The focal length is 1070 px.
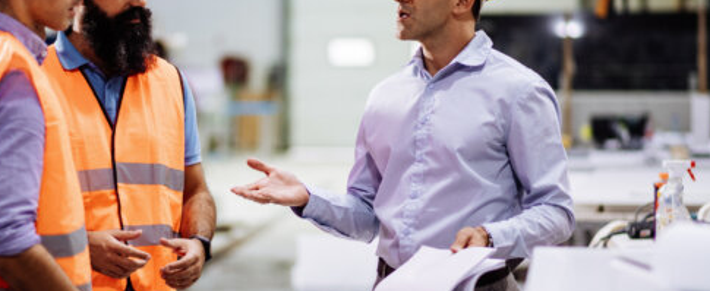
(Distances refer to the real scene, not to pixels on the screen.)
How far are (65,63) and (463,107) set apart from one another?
0.91 metres

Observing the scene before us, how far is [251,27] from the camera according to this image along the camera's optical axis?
21.0 metres

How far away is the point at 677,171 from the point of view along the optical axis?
109 inches

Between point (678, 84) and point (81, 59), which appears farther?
point (678, 84)

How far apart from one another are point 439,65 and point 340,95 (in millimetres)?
18114

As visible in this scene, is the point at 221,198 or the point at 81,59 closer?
the point at 81,59

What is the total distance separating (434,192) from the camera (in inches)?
94.9

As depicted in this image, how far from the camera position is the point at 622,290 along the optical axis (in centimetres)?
159

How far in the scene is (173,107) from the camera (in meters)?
2.46

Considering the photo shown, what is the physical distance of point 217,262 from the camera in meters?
9.21

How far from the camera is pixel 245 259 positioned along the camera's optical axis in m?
9.44

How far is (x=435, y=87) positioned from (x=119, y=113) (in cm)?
73

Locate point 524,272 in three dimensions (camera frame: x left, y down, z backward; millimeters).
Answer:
(-1243, 935, -7898)

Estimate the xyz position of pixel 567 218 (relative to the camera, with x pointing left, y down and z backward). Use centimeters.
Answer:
(-47, 16, -238)

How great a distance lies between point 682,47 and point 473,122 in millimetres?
10855

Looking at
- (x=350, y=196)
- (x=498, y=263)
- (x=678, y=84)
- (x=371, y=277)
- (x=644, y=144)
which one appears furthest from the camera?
(x=678, y=84)

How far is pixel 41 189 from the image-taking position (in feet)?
5.56

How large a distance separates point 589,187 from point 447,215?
9.16ft

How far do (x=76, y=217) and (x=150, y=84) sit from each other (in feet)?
2.40

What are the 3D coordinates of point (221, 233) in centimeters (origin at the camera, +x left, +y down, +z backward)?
(134, 88, -1066)

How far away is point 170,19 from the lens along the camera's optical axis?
21.1m

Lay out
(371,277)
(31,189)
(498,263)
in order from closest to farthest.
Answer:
(31,189) < (498,263) < (371,277)

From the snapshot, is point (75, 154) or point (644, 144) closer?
point (75, 154)
